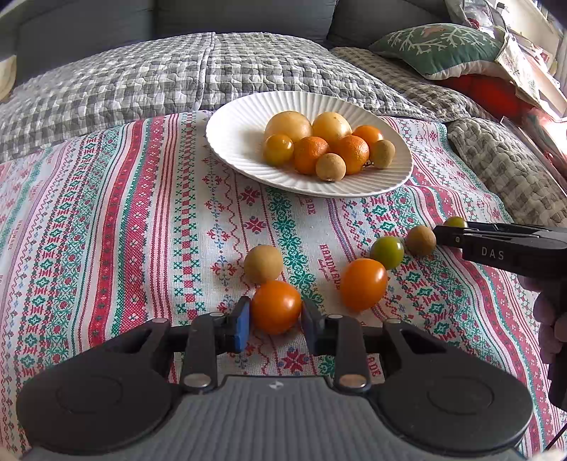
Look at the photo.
Q1. In the camera image, which way should you not move to go from the orange tomato at (x=276, y=303) toward the brownish round fruit at (x=420, y=240), left or right?
A1. left

Q2. If the camera pans steadily, which direction, right or left, keeps the brownish round fruit at (x=420, y=240) in view the longest?
A2. right

Q3. Once the photo is flipped left to right, which side of the frame holds the green cushion at (x=443, y=50), right or left?
A3. left

